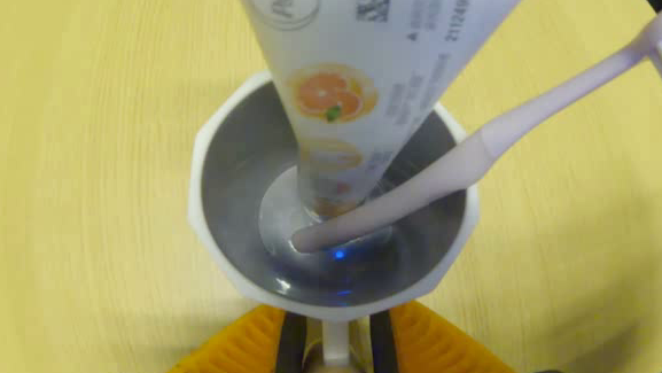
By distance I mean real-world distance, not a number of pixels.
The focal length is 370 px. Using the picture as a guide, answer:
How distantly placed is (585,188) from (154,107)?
0.361 m

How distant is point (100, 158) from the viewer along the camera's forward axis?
21.4cm

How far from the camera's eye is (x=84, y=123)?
215mm

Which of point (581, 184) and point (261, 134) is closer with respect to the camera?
point (261, 134)

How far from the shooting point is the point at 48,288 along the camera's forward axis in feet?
0.616

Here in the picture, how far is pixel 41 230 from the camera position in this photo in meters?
0.195

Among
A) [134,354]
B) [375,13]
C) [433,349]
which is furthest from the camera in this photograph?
[134,354]

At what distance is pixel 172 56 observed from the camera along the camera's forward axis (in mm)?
234

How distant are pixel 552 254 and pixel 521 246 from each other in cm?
3.8

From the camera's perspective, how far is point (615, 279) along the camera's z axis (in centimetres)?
26.5

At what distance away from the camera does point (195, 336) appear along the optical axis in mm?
201

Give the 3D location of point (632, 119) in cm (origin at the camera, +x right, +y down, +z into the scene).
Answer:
(34.4, -7.2, 30.8)

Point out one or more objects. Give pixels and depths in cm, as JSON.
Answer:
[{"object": "cup", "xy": [257, 250], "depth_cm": 13.4}, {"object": "toothbrush", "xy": [522, 129], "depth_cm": 8.1}, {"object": "toothpaste tube", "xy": [366, 31], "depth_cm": 5.0}, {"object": "pale wooden worktop", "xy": [38, 179], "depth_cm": 20.2}]

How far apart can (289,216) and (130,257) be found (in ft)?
0.425

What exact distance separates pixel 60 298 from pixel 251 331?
0.172 m

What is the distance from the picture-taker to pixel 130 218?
0.691 ft

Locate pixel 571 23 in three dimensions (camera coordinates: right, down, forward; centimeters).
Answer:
(28.1, -20.4, 31.7)

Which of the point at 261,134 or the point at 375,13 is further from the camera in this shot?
the point at 261,134
